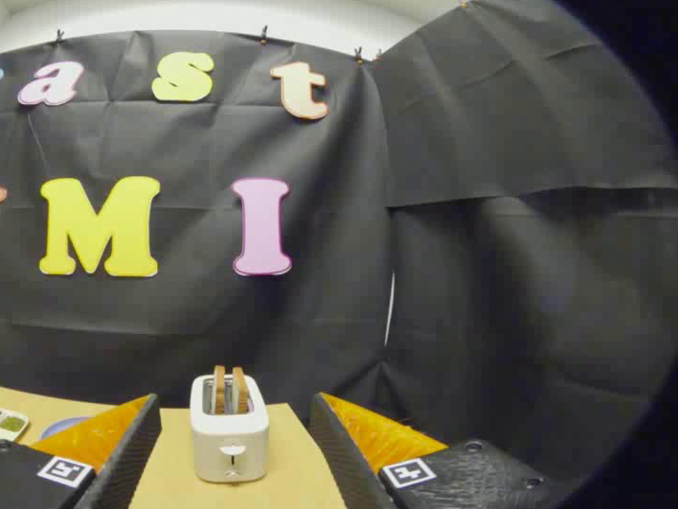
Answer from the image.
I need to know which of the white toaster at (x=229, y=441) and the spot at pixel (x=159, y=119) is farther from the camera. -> That would be the spot at pixel (x=159, y=119).
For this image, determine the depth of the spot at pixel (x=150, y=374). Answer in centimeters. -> That's 64.4cm.
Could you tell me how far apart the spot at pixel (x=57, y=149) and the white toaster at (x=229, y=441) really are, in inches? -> The distance is about 36.7in.
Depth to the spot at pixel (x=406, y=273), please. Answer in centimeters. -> Depth: 92.7cm.
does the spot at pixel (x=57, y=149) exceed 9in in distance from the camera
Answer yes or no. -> Yes.
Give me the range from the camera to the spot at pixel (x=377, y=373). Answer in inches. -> Depth: 37.1in.
